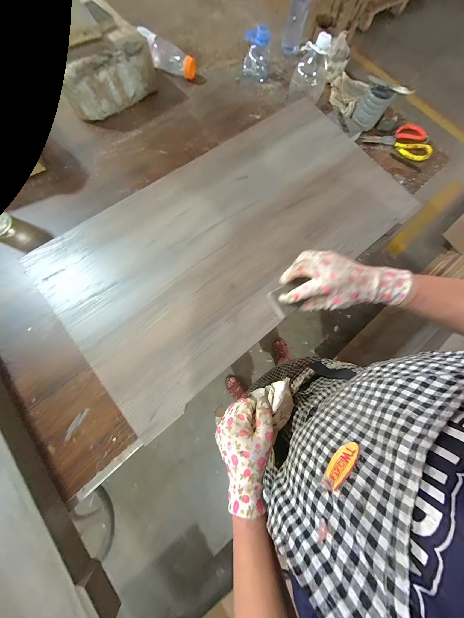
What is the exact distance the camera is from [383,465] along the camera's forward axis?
0.513 feet

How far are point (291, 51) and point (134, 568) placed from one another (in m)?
2.147

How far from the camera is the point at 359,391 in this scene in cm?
22.7

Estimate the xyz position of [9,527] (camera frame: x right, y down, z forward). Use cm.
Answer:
(-33.1, 32.7, 29.2)

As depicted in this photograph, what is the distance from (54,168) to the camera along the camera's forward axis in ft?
1.502

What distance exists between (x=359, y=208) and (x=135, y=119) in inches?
24.47

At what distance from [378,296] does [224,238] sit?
275 mm

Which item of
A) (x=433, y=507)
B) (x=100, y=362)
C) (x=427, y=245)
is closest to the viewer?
(x=433, y=507)

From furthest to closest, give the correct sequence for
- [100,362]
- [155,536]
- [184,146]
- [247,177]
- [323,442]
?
[155,536] → [184,146] → [247,177] → [100,362] → [323,442]

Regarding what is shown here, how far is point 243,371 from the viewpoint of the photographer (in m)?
1.167

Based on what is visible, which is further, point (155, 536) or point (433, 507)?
point (155, 536)

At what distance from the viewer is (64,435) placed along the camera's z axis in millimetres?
351

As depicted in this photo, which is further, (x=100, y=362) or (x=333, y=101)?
(x=333, y=101)

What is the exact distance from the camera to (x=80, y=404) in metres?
0.370

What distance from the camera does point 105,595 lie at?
11.70 inches

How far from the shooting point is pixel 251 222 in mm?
393

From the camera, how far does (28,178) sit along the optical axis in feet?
1.438

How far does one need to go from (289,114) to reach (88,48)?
1.460 feet

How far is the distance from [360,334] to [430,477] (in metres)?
1.134

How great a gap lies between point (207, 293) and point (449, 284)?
1.164ft

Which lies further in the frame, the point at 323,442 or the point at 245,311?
the point at 245,311

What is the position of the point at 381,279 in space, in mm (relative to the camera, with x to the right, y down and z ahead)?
(216, -43, 283)

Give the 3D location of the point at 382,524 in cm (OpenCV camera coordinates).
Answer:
(10.1, 14.5, 13.2)
